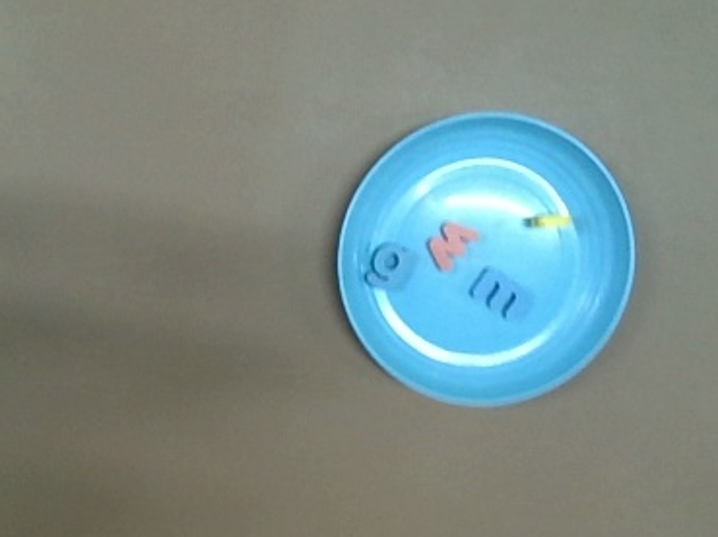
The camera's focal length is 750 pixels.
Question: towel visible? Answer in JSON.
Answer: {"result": false}

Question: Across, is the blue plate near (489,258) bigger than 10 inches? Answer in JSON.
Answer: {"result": false}

